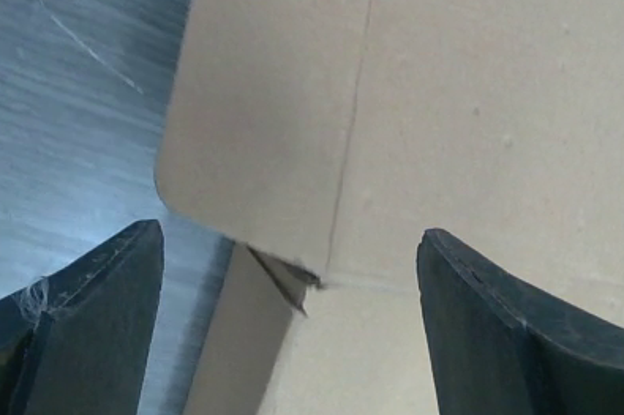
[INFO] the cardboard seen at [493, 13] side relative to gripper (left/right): right
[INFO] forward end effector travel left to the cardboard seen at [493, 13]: 4 in
